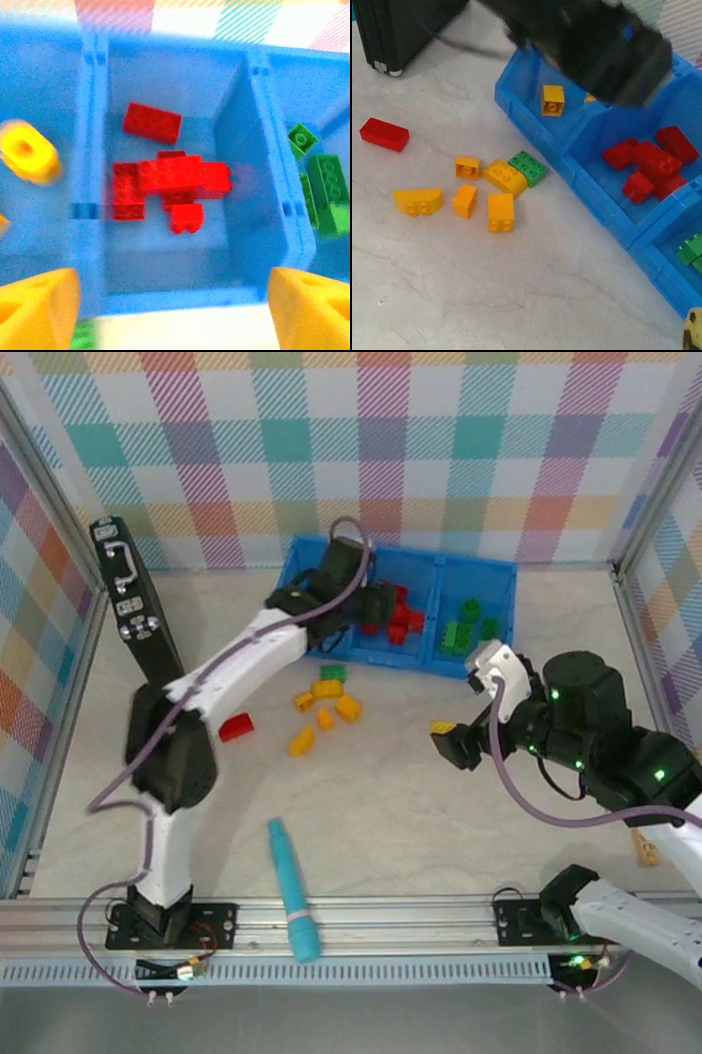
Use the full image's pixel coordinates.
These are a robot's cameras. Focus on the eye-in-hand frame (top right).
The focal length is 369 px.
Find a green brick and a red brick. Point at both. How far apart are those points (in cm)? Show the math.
Green brick: at (527, 166), depth ≈ 51.8 cm
Red brick: at (384, 134), depth ≈ 53.1 cm
Difference across the image ≈ 21.1 cm
Depth difference = 53.1 − 51.8 = 1.3 cm
Straight-line distance = √(difference across the image² + depth difference²) = √(21.1² + 1.3²) = 21.1 cm
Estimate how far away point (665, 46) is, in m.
0.269
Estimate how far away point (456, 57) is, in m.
0.683
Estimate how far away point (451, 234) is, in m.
0.471
